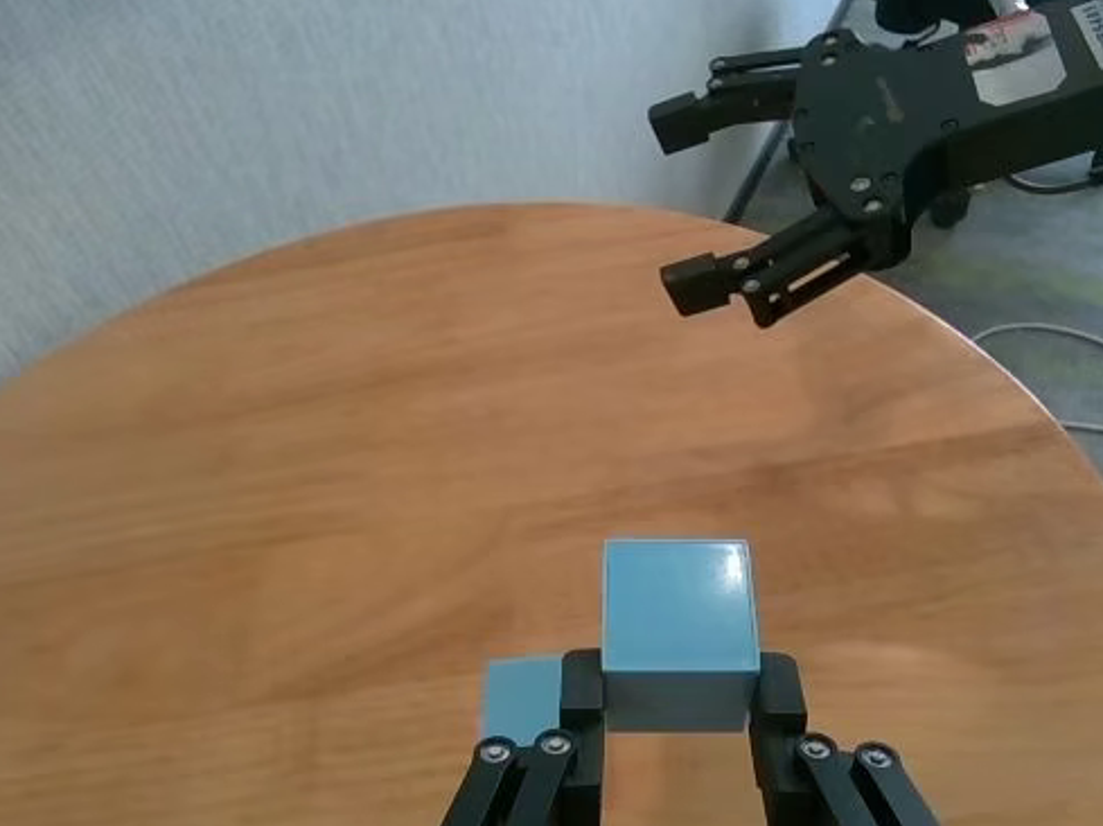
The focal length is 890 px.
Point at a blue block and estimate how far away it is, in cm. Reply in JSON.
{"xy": [682, 628], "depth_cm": 17.0}
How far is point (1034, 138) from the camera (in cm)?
26.7
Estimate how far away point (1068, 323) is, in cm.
147.1
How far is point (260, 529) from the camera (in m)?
0.386
